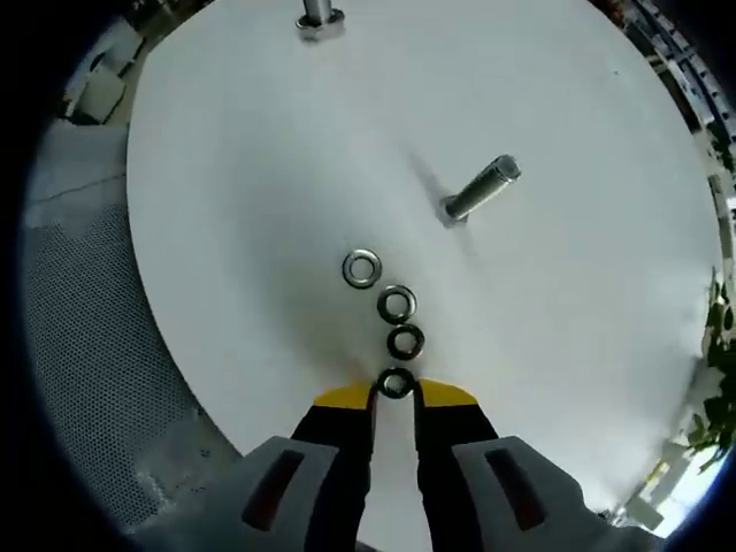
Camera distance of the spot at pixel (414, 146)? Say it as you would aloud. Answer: Twelve centimetres.
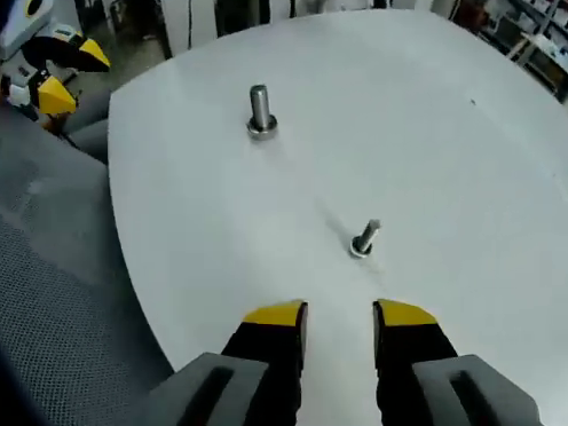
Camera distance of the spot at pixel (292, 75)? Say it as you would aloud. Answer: Thirty-five centimetres.
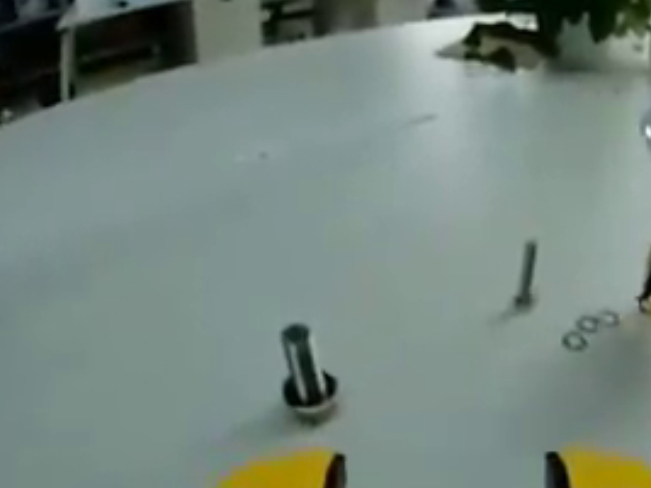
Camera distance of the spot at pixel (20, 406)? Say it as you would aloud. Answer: Thirty-five centimetres.
